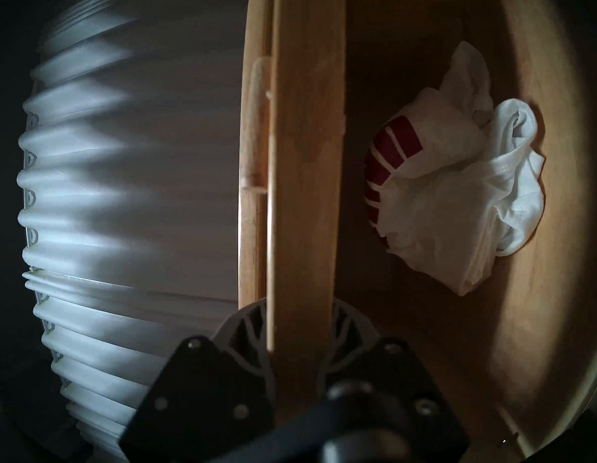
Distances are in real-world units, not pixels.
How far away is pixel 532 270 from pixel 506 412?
114mm

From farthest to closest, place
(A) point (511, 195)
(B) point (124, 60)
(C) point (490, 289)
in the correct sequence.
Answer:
(B) point (124, 60)
(C) point (490, 289)
(A) point (511, 195)

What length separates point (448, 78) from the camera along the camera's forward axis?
0.204 meters

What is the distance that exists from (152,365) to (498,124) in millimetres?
1530

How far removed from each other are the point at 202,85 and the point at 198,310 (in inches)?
37.33

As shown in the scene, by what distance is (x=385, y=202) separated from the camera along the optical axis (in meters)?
0.219

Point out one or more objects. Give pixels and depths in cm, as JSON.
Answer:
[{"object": "shirt", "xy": [467, 198], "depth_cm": 17.3}]

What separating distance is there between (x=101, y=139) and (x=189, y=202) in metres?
0.581

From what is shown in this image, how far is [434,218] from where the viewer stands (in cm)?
20.3

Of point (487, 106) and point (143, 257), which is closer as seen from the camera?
point (487, 106)

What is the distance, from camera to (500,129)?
149 millimetres

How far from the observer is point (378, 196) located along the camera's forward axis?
21.7 cm

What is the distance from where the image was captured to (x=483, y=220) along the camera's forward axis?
159 mm

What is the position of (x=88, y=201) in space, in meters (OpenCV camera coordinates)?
(-1.055, -0.151, 1.063)

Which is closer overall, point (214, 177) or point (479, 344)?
point (479, 344)

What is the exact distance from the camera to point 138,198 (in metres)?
1.035

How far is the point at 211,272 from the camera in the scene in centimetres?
103.4

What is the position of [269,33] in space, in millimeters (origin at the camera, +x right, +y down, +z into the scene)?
(-16, -106, 116)
